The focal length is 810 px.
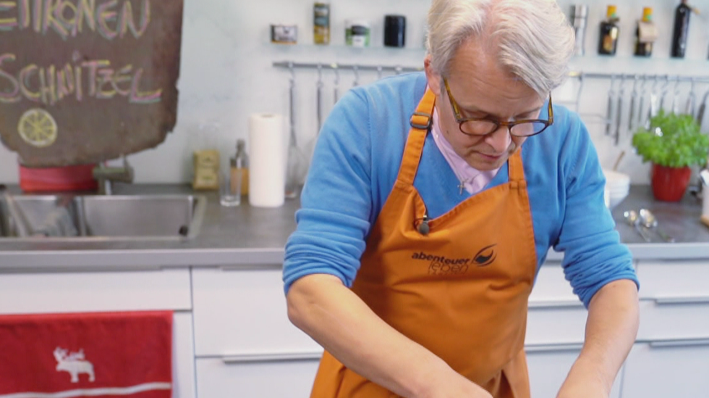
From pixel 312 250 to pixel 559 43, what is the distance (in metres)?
0.46

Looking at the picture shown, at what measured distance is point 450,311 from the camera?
4.52 ft

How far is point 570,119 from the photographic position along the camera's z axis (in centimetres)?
137

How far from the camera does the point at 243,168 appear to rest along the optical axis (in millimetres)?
2737

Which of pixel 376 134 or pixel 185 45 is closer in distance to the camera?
pixel 376 134

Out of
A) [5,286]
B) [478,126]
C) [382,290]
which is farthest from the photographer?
[5,286]

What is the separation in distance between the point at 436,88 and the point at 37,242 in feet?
4.69

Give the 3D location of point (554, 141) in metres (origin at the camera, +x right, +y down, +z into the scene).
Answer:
(0.34, -0.10, 1.35)

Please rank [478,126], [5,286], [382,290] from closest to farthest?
[478,126] → [382,290] → [5,286]

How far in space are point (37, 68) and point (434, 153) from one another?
164cm

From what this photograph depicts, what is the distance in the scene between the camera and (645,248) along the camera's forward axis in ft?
7.48

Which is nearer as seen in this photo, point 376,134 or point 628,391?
point 376,134

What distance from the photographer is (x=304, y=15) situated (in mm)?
2757

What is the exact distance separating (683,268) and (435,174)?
4.48ft

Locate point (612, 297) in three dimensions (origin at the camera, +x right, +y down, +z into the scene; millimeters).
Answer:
(420, 160, 1283)

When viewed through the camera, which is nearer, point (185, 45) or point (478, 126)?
point (478, 126)

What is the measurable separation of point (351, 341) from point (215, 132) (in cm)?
181

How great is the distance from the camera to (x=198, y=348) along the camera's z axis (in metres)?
2.29

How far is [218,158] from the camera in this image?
9.16 ft

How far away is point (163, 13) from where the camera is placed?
8.34 ft

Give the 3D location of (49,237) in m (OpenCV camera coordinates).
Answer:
(-0.80, 0.11, 2.25)

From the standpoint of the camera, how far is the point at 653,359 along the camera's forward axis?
8.06 feet

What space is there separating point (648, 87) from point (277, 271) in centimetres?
156
